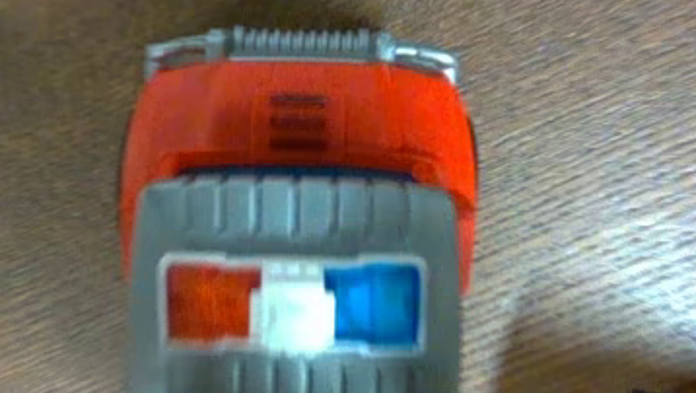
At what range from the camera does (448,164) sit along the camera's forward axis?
9.6cm

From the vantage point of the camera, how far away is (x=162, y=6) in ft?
0.431

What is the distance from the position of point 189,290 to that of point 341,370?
0.80 inches

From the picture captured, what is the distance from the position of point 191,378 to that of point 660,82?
117 millimetres

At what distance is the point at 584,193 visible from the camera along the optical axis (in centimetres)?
14.4

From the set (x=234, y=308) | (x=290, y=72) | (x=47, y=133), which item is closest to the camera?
(x=234, y=308)

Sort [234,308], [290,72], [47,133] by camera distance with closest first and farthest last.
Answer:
1. [234,308]
2. [290,72]
3. [47,133]

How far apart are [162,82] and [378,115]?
0.035 m

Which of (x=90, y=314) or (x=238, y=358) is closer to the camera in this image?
(x=238, y=358)

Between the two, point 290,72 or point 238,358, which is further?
point 290,72

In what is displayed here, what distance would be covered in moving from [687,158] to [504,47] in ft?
0.154

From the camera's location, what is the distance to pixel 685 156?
0.472 ft

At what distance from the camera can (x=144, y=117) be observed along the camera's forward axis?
0.097 m

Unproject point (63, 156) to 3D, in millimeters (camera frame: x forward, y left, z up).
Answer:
(136, 64, 9)

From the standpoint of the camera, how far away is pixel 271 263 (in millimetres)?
74

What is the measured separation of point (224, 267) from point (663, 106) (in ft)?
0.360

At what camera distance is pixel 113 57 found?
13.2cm

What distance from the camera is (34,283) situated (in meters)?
0.141

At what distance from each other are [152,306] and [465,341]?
0.093 metres

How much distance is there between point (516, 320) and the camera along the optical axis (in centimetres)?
14.9

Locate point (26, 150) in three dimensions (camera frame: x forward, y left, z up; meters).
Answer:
(0.135, 0.072, 0.010)

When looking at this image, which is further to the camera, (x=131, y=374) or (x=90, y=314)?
(x=90, y=314)

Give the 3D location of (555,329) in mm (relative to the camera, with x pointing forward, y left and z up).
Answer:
(150, -47, -31)
